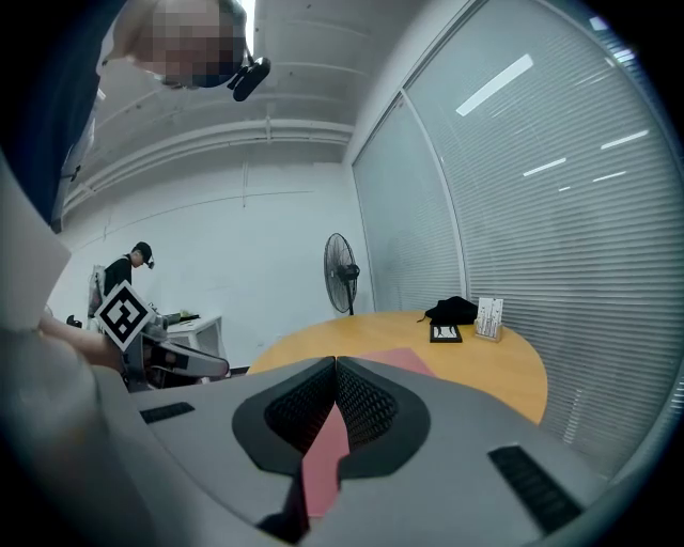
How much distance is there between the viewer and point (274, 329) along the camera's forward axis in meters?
1.599

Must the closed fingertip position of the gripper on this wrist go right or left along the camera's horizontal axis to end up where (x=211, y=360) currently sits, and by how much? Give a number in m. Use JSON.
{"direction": "left", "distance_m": 0.173}

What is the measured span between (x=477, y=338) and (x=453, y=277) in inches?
18.21

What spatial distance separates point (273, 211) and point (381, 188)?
1175 millimetres

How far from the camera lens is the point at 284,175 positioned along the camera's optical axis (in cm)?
172.8

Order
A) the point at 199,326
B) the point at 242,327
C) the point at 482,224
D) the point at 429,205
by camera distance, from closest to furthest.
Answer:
the point at 482,224 → the point at 429,205 → the point at 199,326 → the point at 242,327

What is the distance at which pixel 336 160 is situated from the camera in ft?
6.368

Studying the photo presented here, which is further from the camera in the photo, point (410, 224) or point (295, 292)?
point (295, 292)

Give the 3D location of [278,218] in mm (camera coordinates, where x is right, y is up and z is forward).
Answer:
(-705, 654, 1676)

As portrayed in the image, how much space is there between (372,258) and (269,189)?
1420 mm

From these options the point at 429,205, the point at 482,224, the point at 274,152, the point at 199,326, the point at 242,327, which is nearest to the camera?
the point at 482,224

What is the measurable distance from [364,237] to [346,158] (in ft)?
3.613

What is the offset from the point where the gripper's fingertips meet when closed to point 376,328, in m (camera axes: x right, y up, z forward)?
(0.172, -0.190, 0.625)

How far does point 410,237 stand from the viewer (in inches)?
42.94

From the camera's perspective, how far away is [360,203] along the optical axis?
66.78 inches

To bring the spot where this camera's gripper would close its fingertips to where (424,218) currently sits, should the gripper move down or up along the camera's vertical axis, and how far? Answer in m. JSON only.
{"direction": "up", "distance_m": 0.432}

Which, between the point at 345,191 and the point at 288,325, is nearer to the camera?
the point at 288,325

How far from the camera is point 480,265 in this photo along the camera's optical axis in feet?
2.133

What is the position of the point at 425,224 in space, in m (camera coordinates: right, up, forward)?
(0.542, 0.336, 0.946)

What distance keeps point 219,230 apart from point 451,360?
2096 millimetres

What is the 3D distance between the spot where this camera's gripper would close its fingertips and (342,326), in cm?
75.6

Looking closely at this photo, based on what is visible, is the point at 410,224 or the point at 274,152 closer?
the point at 410,224

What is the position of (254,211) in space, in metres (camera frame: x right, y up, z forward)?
(-0.965, 0.736, 1.601)

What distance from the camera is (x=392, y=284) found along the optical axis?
1368 millimetres

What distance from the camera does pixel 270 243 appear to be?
1637 millimetres

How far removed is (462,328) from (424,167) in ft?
3.135

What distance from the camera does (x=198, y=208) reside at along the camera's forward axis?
1389 mm
